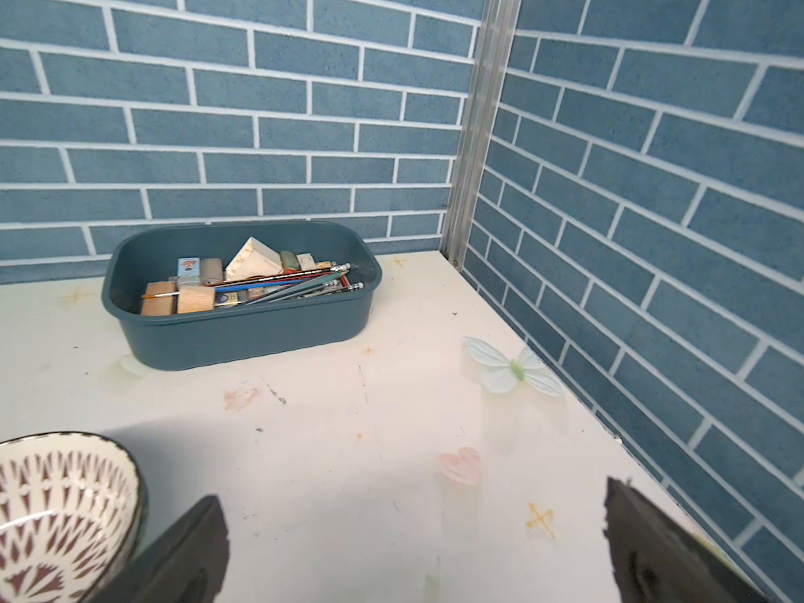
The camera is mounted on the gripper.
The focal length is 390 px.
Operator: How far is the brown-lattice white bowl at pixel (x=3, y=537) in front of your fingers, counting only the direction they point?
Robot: 62 millimeters
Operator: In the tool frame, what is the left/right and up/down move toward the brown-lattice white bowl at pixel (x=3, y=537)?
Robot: left by 213 millimeters; down by 113 millimeters
